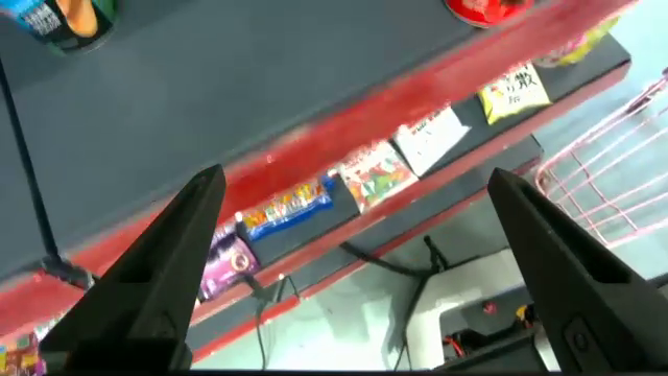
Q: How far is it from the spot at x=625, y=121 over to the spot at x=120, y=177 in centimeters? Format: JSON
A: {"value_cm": 147}
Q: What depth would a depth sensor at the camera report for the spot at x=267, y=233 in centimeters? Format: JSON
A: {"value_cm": 62}
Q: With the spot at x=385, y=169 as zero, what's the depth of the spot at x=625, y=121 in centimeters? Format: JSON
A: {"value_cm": 51}
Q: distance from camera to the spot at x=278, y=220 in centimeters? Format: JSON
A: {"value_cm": 61}
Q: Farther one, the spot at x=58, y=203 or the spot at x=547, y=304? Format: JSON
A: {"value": "spot at x=58, y=203"}
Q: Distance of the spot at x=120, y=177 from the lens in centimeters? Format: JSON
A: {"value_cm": 23}
